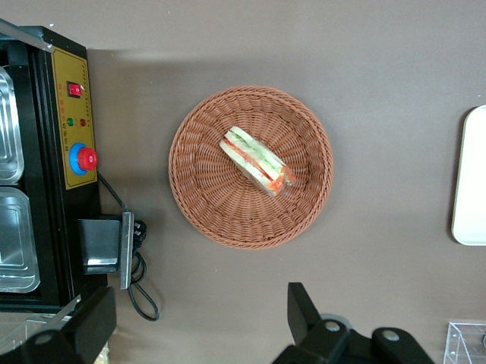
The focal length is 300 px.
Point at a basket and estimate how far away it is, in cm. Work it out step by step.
Pixel: (197, 205)
Edges: (168, 167), (332, 167)
Size in the image = 332 − 168 = 164 px
Physical size ≈ 29.0 cm
Distance from the camera = focal length × physical size / size in the image = 300 × 29.0 / 164 = 53.0 cm
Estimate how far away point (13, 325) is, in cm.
64.8
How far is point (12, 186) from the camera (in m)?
0.49
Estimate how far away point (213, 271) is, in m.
0.62
